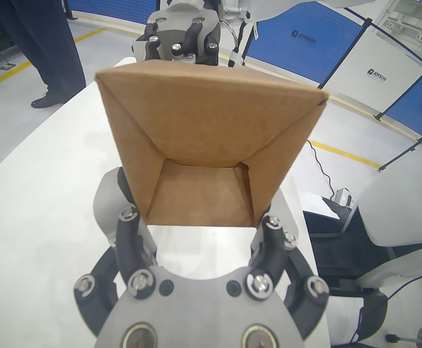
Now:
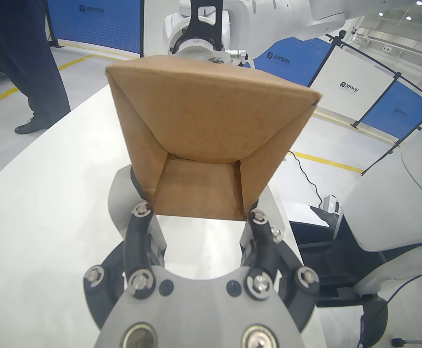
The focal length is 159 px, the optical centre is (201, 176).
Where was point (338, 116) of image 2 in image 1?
[362, 105]
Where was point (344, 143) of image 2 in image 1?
[365, 135]
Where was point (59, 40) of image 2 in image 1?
[73, 12]
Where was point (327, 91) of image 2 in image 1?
[352, 78]
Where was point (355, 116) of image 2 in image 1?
[379, 107]
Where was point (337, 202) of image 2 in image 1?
[349, 196]
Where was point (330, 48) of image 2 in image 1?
[360, 31]
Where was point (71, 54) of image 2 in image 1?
[85, 26]
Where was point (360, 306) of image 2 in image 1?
[361, 298]
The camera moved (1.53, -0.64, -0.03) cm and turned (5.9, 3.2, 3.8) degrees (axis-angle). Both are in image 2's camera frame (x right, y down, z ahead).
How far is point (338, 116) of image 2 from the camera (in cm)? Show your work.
In image 1: (362, 105)
Lens distortion: too large to triangulate
Depth by eye ≈ 308.1 cm
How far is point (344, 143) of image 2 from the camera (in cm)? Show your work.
In image 1: (365, 135)
Lens distortion: too large to triangulate
Depth by eye ≈ 236.0 cm
